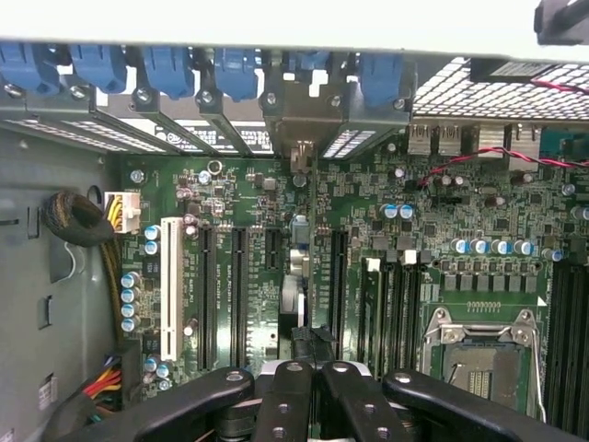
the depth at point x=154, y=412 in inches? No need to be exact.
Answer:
3 inches.
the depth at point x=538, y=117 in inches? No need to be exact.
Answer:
7 inches.
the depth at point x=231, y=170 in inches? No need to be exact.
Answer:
9 inches.
